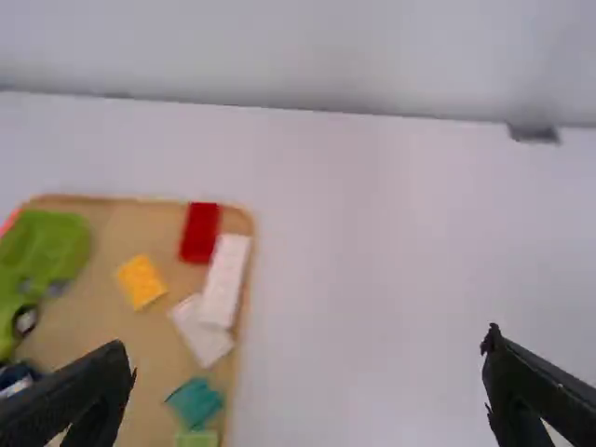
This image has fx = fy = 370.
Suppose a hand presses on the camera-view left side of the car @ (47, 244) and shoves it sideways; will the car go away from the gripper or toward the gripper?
Toward the gripper.
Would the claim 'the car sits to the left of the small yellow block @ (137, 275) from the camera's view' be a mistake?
No.
